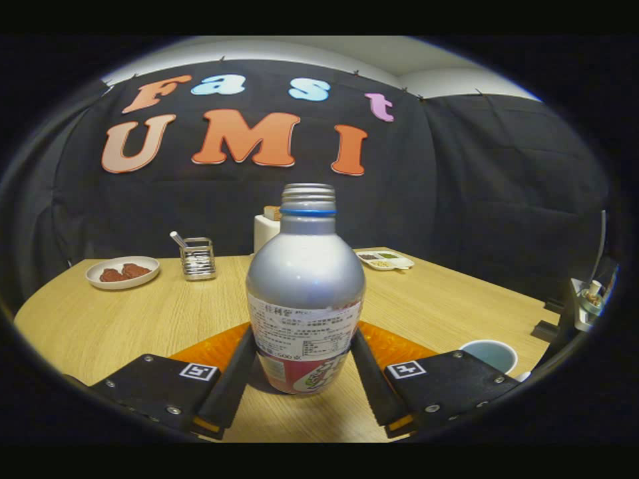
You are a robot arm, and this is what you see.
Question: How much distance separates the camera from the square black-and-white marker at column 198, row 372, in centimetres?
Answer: 6.1

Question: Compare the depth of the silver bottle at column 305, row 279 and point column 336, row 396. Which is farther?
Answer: point column 336, row 396

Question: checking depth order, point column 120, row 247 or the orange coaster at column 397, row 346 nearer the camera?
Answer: orange coaster at column 397, row 346

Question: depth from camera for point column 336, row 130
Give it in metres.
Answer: 0.609

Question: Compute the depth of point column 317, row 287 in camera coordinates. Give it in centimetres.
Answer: 9.2

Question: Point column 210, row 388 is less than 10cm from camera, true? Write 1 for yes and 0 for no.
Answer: 1

